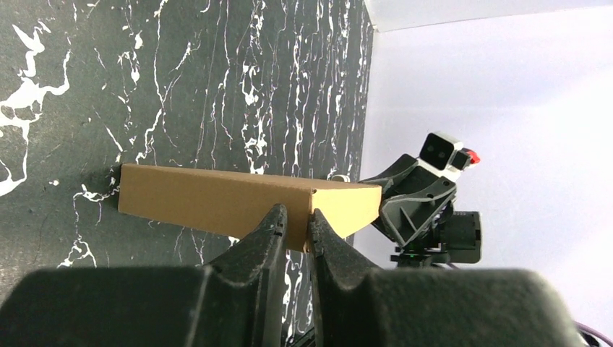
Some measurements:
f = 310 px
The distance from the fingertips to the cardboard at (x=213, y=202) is 0.048m.
